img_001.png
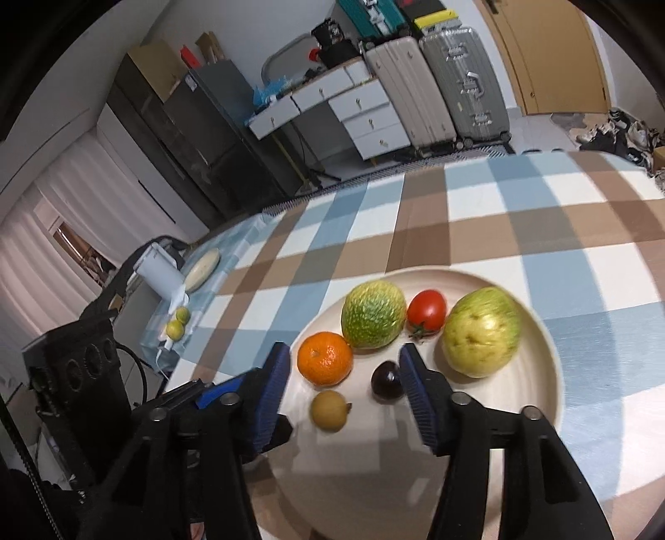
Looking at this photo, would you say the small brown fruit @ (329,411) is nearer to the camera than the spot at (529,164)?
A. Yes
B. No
A. Yes
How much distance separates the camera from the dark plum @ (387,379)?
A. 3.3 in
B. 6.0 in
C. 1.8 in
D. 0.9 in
B. 6.0 in
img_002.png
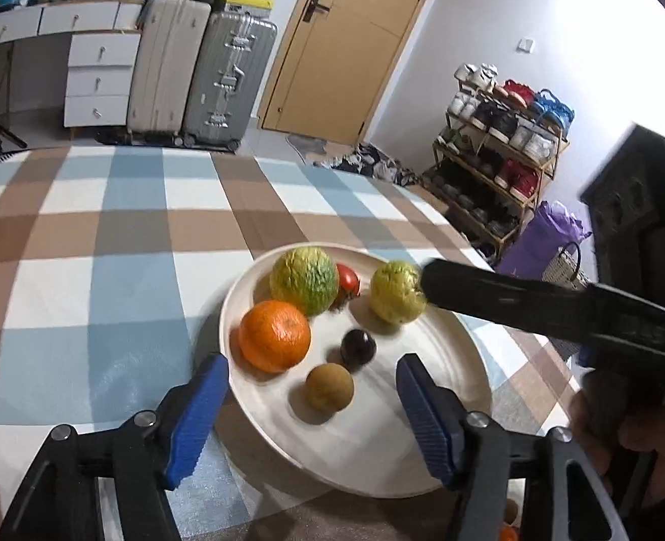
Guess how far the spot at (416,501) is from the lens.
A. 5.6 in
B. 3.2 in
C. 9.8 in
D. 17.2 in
A. 5.6 in
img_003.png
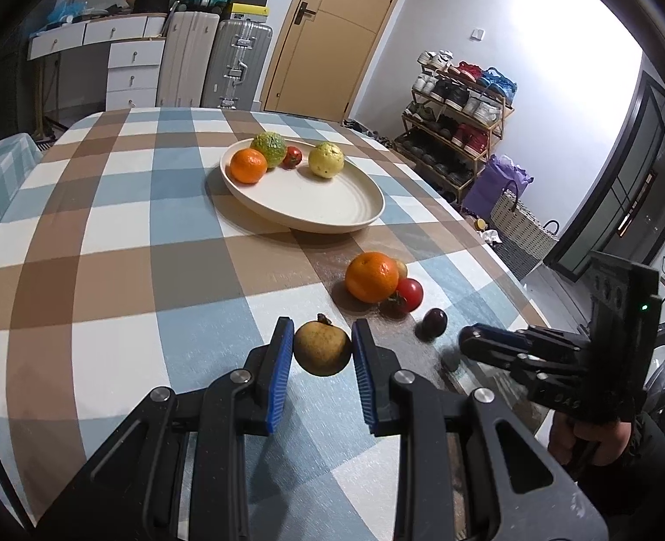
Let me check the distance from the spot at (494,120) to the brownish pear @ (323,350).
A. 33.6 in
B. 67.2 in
B. 67.2 in
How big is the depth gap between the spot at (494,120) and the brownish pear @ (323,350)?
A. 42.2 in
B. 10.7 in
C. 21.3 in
A. 42.2 in
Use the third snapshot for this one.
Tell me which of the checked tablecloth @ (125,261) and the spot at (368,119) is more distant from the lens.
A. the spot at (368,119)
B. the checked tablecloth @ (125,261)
A. the spot at (368,119)
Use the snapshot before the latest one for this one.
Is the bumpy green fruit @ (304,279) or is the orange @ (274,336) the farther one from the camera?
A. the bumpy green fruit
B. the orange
A. the bumpy green fruit
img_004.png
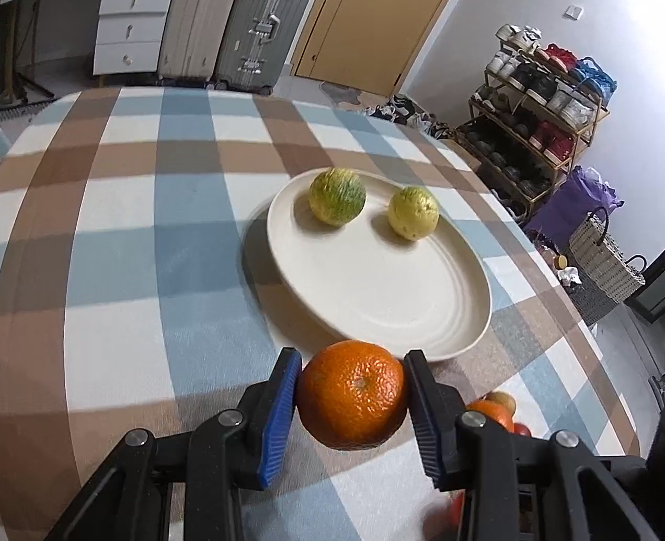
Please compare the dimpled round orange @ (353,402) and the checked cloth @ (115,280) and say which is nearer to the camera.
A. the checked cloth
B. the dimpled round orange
B. the dimpled round orange
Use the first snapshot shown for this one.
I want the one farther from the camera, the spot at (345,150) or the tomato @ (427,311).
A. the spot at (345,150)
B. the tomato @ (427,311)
A. the spot at (345,150)
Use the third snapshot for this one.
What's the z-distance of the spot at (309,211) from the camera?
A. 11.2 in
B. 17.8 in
A. 11.2 in
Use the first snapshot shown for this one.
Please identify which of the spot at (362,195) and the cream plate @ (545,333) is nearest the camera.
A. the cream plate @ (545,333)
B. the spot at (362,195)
A. the cream plate @ (545,333)
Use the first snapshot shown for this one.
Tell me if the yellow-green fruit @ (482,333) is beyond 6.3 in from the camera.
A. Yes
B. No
B. No
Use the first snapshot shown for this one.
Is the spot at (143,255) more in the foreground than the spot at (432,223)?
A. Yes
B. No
B. No
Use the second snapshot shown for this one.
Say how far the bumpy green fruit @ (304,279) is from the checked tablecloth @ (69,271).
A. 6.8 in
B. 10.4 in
A. 6.8 in
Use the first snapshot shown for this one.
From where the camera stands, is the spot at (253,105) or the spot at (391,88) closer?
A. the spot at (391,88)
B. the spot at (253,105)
A. the spot at (391,88)
